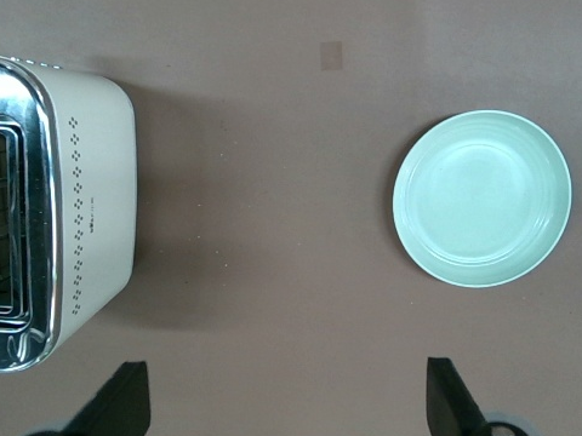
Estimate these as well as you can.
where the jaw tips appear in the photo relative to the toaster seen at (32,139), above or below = below
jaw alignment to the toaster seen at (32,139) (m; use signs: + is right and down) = (-0.199, -0.085)
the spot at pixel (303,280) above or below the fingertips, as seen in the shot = above
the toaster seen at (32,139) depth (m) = 0.338
